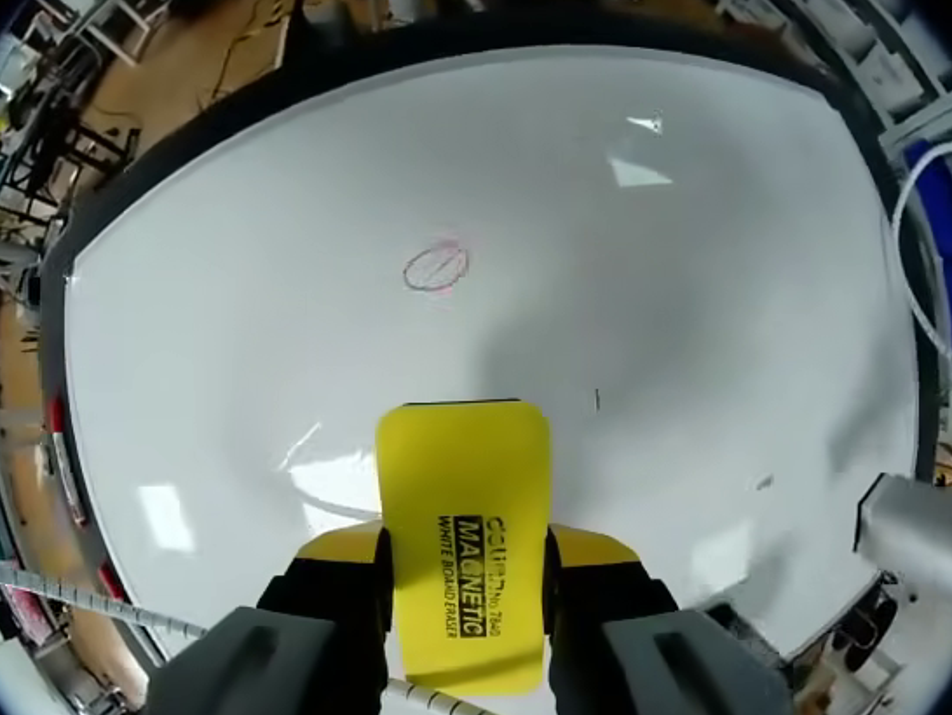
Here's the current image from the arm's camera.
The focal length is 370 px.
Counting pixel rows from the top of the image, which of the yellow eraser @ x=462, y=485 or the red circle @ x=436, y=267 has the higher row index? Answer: the yellow eraser
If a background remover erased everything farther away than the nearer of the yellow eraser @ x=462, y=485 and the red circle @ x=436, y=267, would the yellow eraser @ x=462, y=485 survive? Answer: yes
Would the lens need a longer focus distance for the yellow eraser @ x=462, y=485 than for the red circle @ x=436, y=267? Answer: no
